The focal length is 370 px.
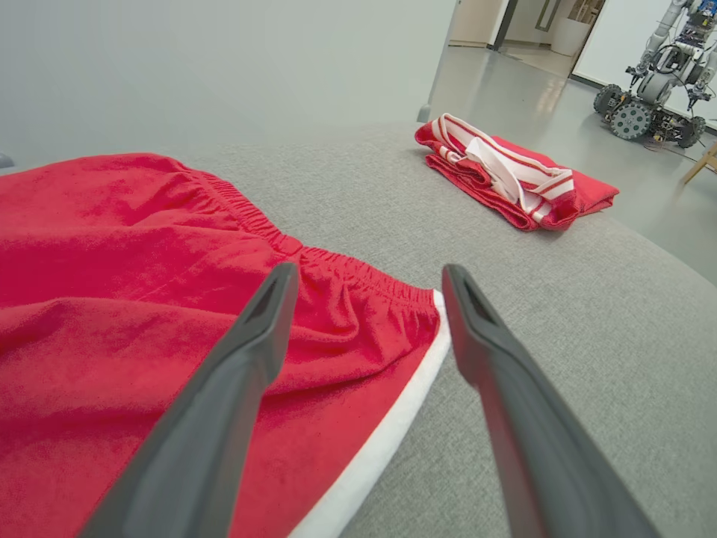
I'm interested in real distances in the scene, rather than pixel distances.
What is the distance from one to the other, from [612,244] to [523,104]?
275.1cm

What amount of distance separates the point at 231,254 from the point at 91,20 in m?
0.54

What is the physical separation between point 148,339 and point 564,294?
274mm

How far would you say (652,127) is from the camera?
8.410 ft

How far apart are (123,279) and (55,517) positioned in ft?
0.31

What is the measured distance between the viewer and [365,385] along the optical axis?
0.537 feet

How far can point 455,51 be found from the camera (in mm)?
3544

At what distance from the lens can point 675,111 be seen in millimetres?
2581

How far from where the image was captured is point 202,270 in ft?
0.57

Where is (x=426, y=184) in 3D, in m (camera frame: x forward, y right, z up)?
(0.359, 0.068, 0.084)

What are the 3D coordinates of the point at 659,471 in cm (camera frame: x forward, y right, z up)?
(19.5, 16.6, -11.2)

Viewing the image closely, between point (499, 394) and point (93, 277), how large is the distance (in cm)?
17.4

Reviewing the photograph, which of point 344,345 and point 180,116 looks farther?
point 180,116

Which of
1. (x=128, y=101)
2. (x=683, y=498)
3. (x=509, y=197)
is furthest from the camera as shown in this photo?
(x=128, y=101)

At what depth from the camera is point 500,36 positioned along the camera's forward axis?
12.735 ft

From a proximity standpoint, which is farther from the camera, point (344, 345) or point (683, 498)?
point (683, 498)

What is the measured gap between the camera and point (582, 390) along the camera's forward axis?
21.5cm

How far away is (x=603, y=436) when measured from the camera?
198 millimetres

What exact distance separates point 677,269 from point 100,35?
0.78 meters

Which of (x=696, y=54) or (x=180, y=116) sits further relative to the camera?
(x=696, y=54)

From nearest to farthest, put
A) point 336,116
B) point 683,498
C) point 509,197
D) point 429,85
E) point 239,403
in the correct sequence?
point 239,403 → point 683,498 → point 509,197 → point 336,116 → point 429,85

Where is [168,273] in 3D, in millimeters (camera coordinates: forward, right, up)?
(174, -91, -2)

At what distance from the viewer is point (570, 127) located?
246.2cm
